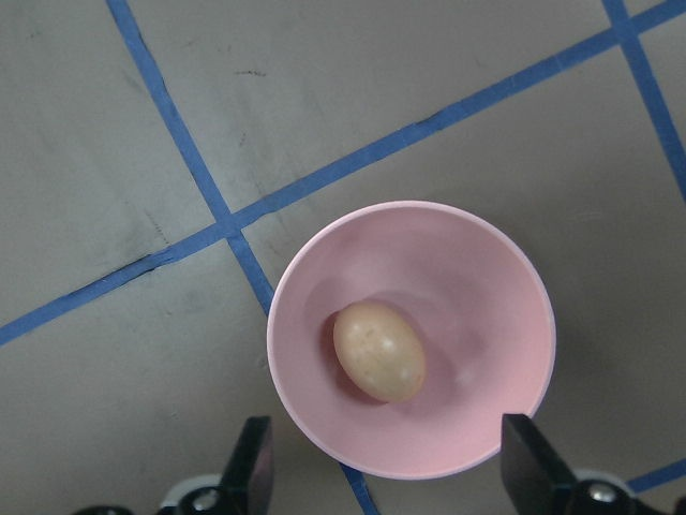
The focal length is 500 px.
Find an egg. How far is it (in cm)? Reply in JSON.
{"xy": [379, 351], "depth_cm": 24.5}
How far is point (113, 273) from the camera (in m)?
0.29
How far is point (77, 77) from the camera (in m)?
0.27
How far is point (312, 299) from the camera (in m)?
0.26
